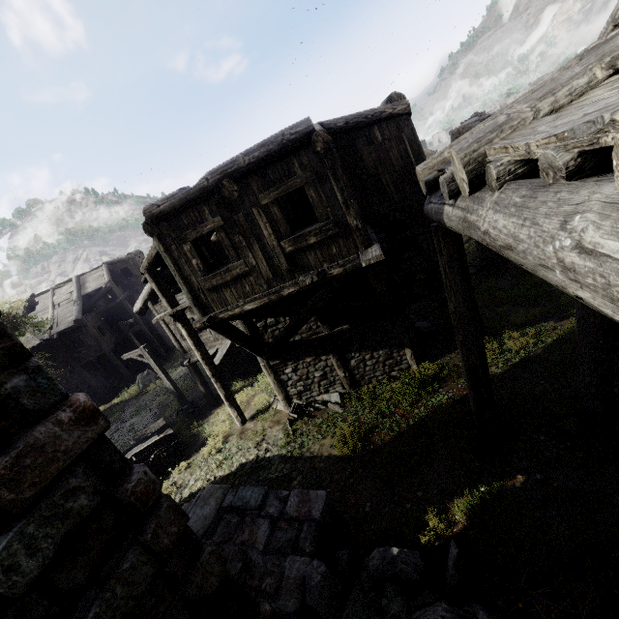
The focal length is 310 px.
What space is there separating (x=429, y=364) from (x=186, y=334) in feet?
28.5

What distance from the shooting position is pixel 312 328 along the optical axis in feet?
34.6

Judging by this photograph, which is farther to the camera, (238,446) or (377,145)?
(238,446)

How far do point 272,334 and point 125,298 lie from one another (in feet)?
69.0

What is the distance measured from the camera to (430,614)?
4035 mm

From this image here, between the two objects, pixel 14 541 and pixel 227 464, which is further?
pixel 227 464

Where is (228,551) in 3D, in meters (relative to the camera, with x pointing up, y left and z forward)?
(-4.76, 1.59, 6.08)

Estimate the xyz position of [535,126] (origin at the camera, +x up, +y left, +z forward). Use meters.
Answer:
(1.32, -1.63, 2.23)

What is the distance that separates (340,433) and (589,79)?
891 cm

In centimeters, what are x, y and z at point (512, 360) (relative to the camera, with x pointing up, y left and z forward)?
(-144, -575, 879)

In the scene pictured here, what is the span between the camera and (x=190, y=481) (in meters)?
10.8

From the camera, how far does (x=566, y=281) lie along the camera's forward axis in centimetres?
150

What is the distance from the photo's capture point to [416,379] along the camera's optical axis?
30.7 ft

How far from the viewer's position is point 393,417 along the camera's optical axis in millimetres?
8836

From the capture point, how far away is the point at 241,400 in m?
14.6

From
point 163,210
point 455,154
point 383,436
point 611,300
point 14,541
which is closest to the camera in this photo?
point 611,300

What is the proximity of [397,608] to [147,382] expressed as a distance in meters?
23.1

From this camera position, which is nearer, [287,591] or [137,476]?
[137,476]

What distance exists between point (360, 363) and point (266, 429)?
432cm

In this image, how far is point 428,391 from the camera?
30.7 feet

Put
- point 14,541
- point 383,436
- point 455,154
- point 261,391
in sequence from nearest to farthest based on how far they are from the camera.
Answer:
1. point 14,541
2. point 455,154
3. point 383,436
4. point 261,391

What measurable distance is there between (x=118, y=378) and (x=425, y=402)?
27.8 meters

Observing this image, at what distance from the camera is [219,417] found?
1404 centimetres
